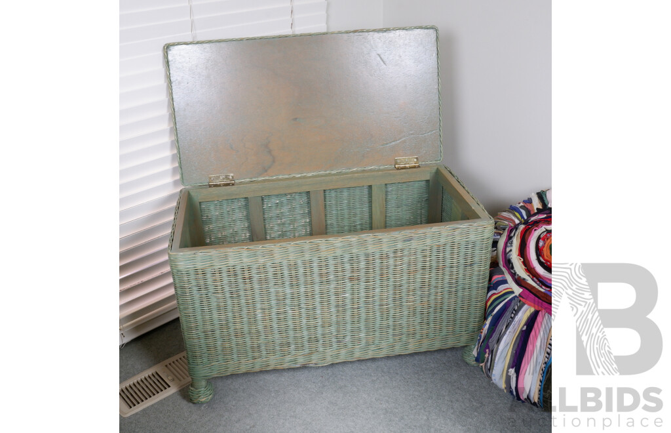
breadth of the wicker blanket box at <317, 204>: 0.83 metres
max dimension of the open lid at <305, 103>: 0.78 metres
